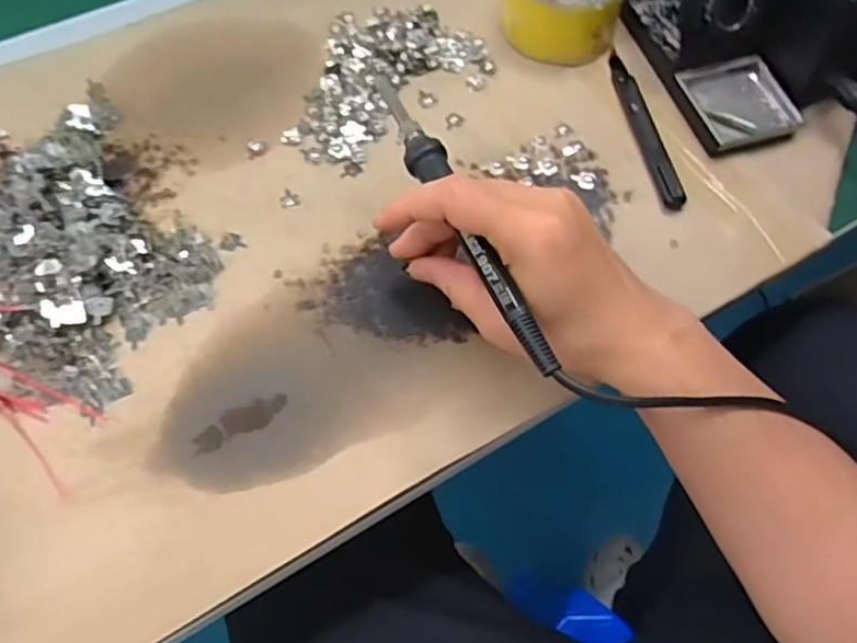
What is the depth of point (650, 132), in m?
0.449
